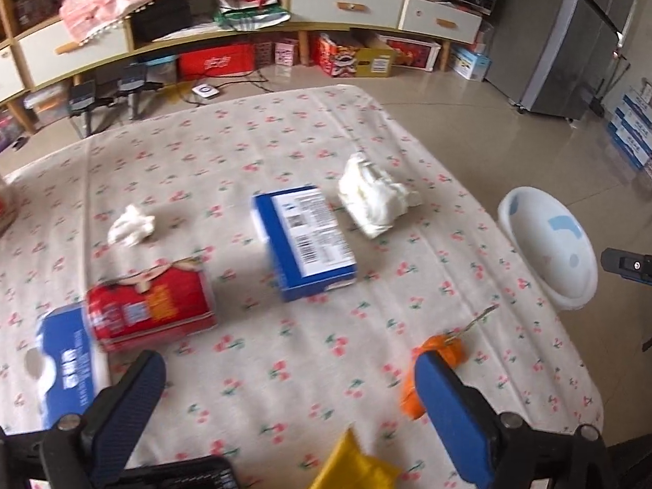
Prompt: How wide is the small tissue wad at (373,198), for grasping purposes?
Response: 48 mm.

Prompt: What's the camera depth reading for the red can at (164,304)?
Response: 185 mm.

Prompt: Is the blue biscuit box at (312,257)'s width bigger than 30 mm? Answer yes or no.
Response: Yes.

